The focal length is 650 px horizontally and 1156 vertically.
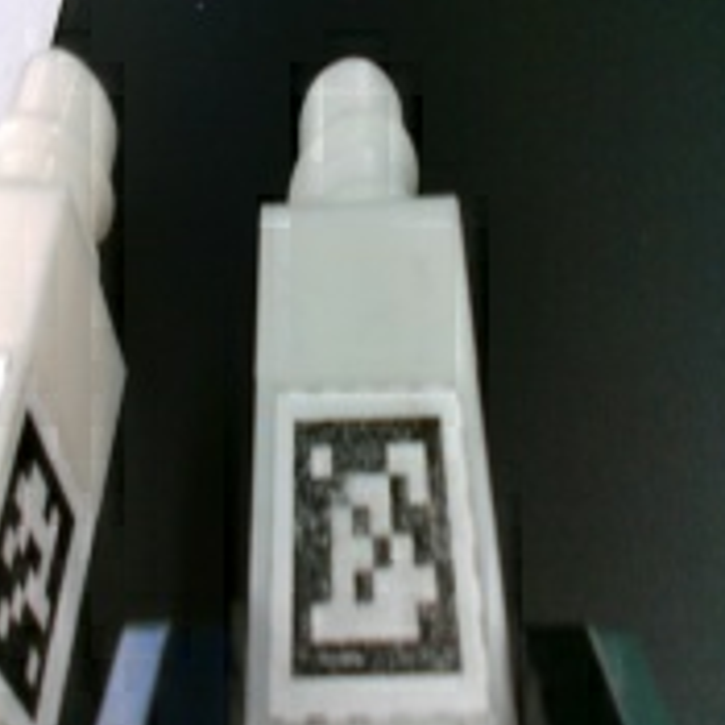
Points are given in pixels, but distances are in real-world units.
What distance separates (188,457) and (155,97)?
6.1 cm

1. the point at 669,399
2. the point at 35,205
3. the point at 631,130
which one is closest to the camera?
the point at 35,205

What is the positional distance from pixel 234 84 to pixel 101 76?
0.03m

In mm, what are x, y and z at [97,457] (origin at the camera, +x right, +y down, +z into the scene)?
(-47, 10, 114)

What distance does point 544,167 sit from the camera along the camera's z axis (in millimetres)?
145

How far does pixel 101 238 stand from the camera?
127mm

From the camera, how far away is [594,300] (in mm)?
132

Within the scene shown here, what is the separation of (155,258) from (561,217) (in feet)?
0.28

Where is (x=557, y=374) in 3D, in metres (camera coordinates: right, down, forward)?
(0.037, 0.001, 0.126)

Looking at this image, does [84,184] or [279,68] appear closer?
[84,184]

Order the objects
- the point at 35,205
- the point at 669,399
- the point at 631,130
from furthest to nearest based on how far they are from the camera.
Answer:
the point at 631,130 > the point at 669,399 > the point at 35,205

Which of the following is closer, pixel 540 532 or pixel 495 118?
pixel 540 532

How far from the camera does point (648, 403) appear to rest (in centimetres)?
12.3

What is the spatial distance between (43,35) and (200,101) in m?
0.05

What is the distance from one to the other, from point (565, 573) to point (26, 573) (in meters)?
0.08

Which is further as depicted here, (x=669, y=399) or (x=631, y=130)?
(x=631, y=130)

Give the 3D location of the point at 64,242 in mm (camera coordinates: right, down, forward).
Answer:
(-47, -11, 102)

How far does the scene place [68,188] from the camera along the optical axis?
104 mm

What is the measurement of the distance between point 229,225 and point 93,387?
1.54 inches

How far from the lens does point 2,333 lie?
9.3cm

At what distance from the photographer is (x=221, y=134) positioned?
0.496 feet

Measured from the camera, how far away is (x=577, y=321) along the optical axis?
0.13 meters

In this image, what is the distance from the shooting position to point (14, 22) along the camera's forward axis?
6.57 inches
